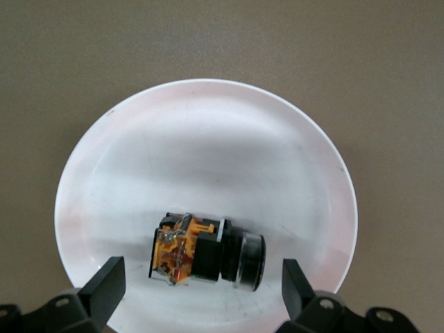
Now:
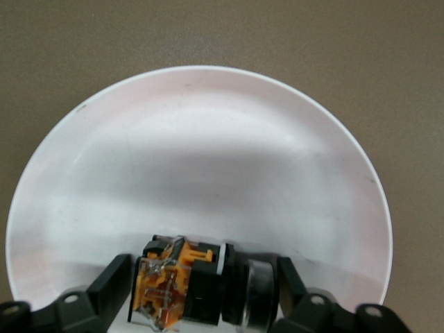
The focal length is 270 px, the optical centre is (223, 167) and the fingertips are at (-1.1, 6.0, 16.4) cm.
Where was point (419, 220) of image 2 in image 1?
[385, 201]
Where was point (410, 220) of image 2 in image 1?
[377, 202]
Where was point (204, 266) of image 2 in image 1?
[207, 236]
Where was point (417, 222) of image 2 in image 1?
[383, 203]
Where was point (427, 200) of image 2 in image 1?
[392, 185]
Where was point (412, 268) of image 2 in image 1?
[378, 243]
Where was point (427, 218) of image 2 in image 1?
[392, 199]
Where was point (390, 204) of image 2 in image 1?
[359, 188]
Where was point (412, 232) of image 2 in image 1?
[378, 212]
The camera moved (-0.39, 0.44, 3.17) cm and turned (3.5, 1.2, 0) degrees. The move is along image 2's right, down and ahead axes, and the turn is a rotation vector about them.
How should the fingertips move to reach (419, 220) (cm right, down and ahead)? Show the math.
Match in image 1: (385, 201)
Lens distortion: small
Corrected for the turn = (385, 201) rotated by (-3.5, -1.2, 0) degrees = (379, 217)
Shift in x = 379 - 419 = -40 px
Pixels from centre = 379 - 223 = 156 px
Depth = (focal length * move right - pixels from centre * move ahead) / shift = (270 * (-0.39) - 156 * 3.17) / (-40) = (-105.3 - 494.52) / (-40) = -599.82 / (-40) = 15.0 cm
Right of the camera = (x - centre x) * depth / focal length = (419 - 223) * 15.0 / 270 = 10.9 cm
Down from the camera = (y - centre y) * depth / focal length = (220 - 167) * 15.0 / 270 = 2.9 cm
Offset = (right, down, depth) - fingertips = (10.9, 2.9, 15.0) - (-1.1, 6.0, 16.4) = (12.0, -3.1, -1.4) cm
Between the fingers? no
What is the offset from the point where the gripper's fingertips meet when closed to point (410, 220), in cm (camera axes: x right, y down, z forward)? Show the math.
Match in image 1: (377, 202)
Lens distortion: small
Corrected for the turn = (377, 202) rotated by (-3.5, -1.2, 0) degrees = (371, 218)
Shift in x = 371 - 410 = -39 px
Pixels from centre = 371 - 223 = 148 px
Depth = (focal length * move right - pixels from centre * move ahead) / shift = (270 * (-0.39) - 148 * 3.17) / (-39) = (-105.3 - 469.16) / (-39) = -574.46 / (-39) = 14.7 cm
Right of the camera = (x - centre x) * depth / focal length = (410 - 223) * 14.7 / 270 = 10.2 cm
Down from the camera = (y - centre y) * depth / focal length = (220 - 167) * 14.7 / 270 = 2.9 cm
Offset = (right, down, depth) - fingertips = (10.2, 2.9, 14.7) - (-1.1, 6.0, 16.4) = (11.3, -3.1, -1.7) cm
Between the fingers? no
